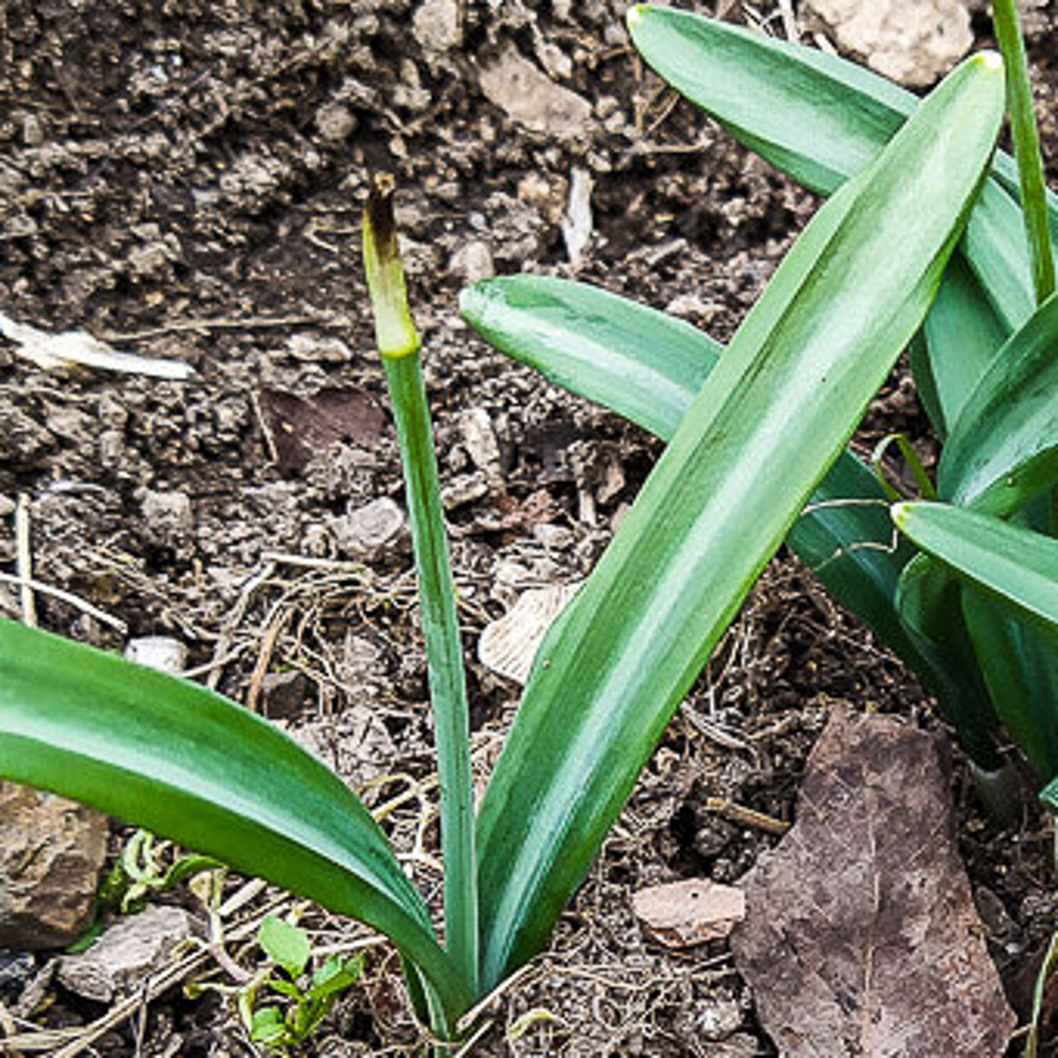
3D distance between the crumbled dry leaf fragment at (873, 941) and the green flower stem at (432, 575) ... 3 in
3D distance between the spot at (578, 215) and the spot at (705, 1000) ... 6 in
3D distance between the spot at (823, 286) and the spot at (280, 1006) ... 5 in
